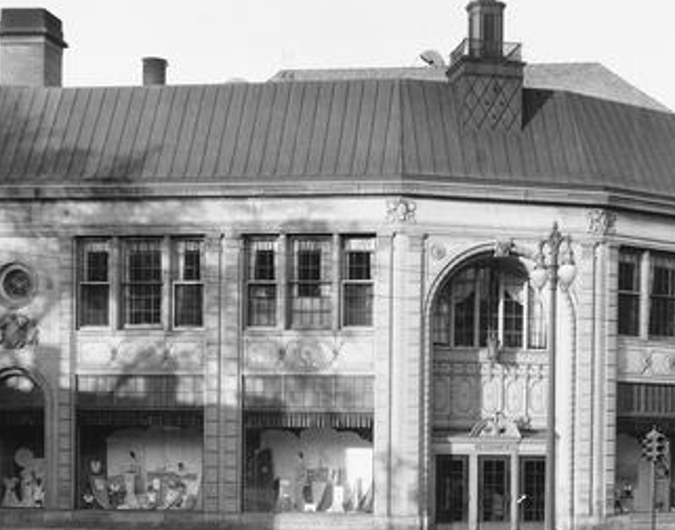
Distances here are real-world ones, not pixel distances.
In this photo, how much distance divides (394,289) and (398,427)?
3194mm

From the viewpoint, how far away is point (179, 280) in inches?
1195

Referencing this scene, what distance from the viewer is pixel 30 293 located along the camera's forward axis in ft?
100

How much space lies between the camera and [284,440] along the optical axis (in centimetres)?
3049

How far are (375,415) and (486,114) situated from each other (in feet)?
24.7

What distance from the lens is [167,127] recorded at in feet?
99.3

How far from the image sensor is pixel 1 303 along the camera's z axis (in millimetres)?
30502

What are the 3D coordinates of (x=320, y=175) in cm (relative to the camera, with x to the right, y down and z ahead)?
(-37, -203, 2967)

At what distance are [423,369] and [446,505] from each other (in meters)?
3.29

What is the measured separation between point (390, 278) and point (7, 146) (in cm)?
923

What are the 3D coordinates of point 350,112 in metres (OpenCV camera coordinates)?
(0.30, -3.52, 30.09)

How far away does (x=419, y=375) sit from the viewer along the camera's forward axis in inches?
1176

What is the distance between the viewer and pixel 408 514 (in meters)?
29.3

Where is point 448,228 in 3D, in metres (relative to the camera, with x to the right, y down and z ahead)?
(2.58, -0.85, 29.86)

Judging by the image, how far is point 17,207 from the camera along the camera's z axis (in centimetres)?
2992

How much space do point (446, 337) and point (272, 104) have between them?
681 centimetres

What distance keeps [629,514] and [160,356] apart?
1168 cm

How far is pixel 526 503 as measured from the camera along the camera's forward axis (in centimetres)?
3031
